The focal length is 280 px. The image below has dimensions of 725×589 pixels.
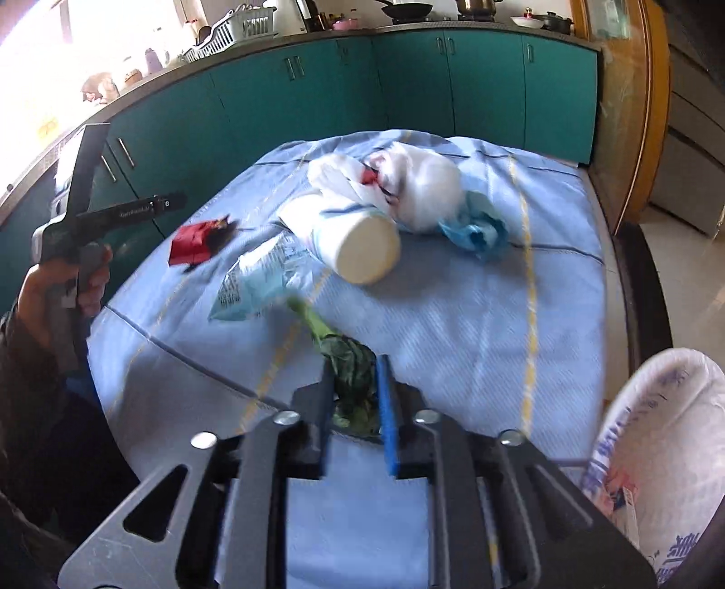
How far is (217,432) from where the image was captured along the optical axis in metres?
0.15

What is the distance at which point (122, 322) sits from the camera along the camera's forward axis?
0.811ft

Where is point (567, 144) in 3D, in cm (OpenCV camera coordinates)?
(115.5, -83.0, 105.9)

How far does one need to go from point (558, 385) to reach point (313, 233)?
18.7 cm

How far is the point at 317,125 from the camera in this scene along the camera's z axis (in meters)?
1.02

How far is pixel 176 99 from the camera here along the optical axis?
0.49 m

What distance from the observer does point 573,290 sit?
160mm

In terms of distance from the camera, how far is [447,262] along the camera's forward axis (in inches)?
7.92

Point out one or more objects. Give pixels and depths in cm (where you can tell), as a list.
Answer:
- blue cloth-covered tabletop [476,326]: 16.3 cm
- white plastic bag [408,186]: 17.8 cm
- crumpled clear-and-teal plastic wrapper [258,286]
- limp green leafy scrap [349,367]: 11.7 cm
- crumpled blue wad [476,229]: 17.0 cm
- white paper cup [349,240]: 17.5 cm

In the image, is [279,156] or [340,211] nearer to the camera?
[340,211]

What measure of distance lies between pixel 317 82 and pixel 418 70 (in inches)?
26.25

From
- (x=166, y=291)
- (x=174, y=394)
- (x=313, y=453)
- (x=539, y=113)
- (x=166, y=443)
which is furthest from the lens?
(x=539, y=113)

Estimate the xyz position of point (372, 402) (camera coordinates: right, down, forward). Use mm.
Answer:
(6, 47, 115)

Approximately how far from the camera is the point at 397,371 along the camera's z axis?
15.6 cm

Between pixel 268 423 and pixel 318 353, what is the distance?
3.99 inches

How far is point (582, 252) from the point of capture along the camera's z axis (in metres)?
0.18

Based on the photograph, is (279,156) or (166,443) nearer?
(166,443)

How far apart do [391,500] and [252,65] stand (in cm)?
108.4
